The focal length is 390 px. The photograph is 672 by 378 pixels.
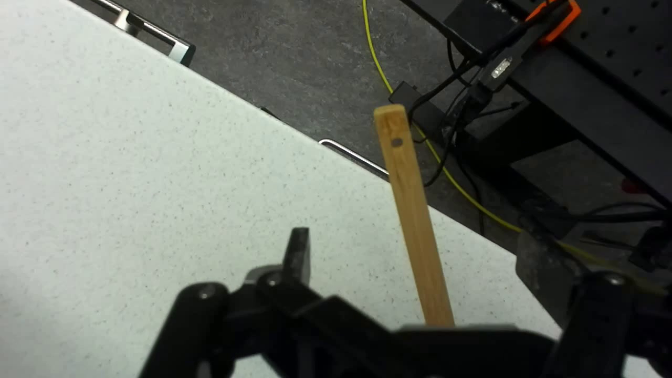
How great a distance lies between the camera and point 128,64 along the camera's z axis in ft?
1.204

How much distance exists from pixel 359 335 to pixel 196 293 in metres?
0.049

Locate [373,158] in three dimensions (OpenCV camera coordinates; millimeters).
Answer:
(119, -103, 1276)

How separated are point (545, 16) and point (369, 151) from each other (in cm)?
98.2

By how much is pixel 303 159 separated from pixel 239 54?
1.173 metres

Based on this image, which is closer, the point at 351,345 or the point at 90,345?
the point at 351,345

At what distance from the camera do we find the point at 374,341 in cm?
8.3

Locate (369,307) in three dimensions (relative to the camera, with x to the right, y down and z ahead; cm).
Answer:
(2.7, 9.9, 32.2)

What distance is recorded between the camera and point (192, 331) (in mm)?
93

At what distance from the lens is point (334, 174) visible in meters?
0.332

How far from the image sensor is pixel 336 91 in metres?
1.302

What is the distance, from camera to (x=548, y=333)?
0.297 meters

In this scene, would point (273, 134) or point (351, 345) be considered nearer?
point (351, 345)

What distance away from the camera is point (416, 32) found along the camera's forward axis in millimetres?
1259

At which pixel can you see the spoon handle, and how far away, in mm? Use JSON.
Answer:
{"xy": [414, 215], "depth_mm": 189}

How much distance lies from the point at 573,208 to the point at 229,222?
114.3cm

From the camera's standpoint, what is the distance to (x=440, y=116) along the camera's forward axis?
1.153 metres

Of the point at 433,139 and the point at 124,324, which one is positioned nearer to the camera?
the point at 124,324
